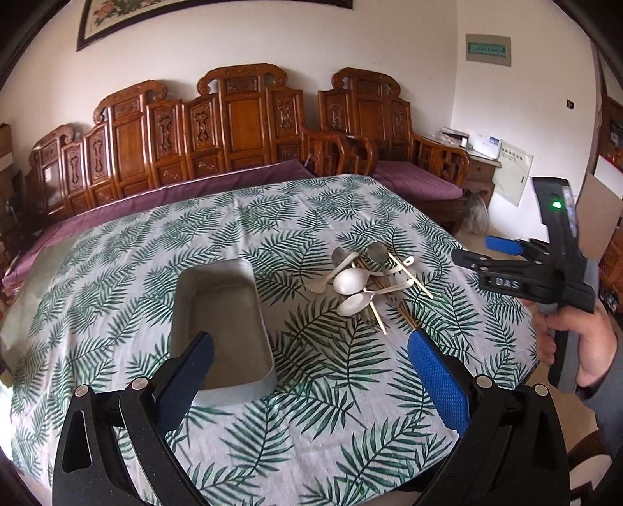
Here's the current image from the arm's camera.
range to point column 202, row 327: 31.9 centimeters
camera proximity the leaf-print tabletop at pixel column 117, row 280 vs point column 282, row 144: The leaf-print tabletop at pixel column 117, row 280
depth of the grey tray at pixel column 222, row 323: 32.9 centimeters
lens-to-point column 129, row 331 distance: 30.0 centimeters
